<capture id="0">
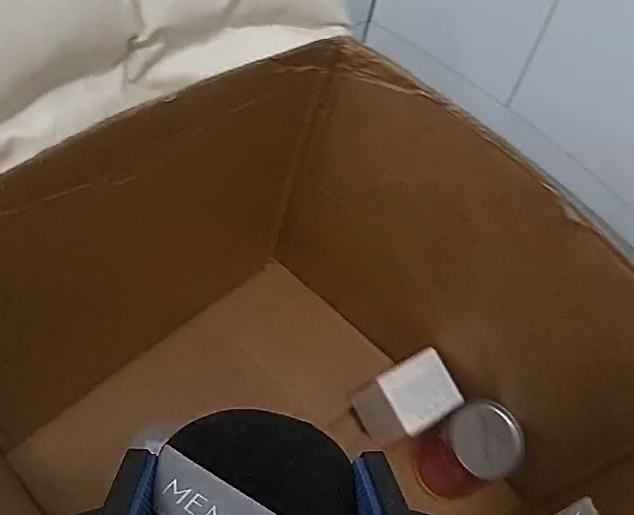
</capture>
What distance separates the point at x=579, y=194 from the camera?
1.254 m

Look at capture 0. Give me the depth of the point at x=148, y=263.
0.326 m

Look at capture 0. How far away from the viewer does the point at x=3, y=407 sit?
0.292 m

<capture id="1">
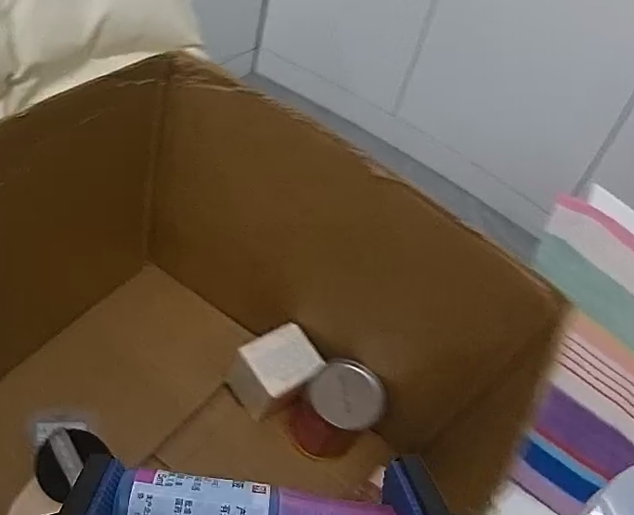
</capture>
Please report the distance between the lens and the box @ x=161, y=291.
0.478 m

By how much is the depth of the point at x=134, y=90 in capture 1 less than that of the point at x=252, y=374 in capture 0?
0.058 m

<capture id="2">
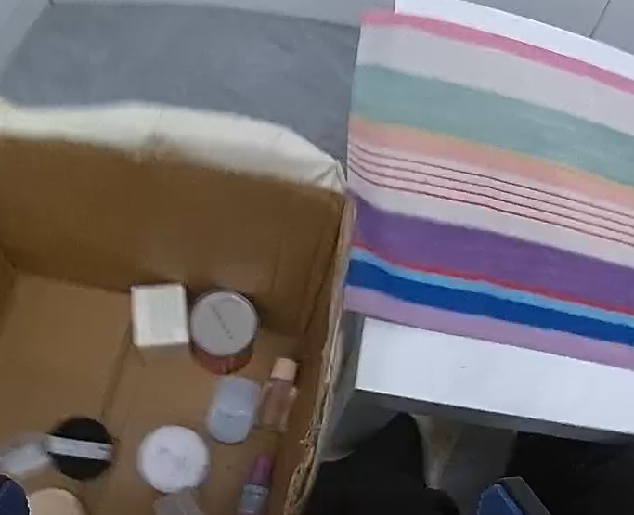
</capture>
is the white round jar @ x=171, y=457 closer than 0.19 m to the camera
no

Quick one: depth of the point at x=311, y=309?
0.454 m

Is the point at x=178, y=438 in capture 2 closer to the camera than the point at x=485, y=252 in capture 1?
no

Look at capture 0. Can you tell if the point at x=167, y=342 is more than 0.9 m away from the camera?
no

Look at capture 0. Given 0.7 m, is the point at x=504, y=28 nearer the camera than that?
no

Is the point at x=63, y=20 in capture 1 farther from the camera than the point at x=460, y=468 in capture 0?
yes

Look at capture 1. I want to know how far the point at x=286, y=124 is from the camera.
0.340 m

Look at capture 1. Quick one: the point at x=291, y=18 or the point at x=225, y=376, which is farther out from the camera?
the point at x=291, y=18

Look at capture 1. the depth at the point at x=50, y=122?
0.299 m

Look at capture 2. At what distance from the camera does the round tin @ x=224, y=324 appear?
0.444 m

